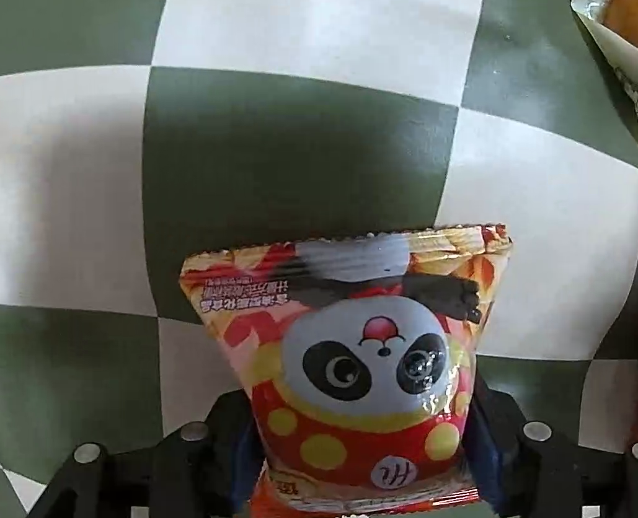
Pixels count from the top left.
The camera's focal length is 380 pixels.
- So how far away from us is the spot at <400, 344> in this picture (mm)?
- Approximately 72 millimetres.
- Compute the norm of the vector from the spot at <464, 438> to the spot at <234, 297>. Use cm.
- Close to 6.2 centimetres.
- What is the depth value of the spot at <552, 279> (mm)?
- I'd say 104 millimetres.
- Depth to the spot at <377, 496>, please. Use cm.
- The depth is 7.6 centimetres.
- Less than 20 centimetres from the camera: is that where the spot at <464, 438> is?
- yep
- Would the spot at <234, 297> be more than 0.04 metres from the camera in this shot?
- yep
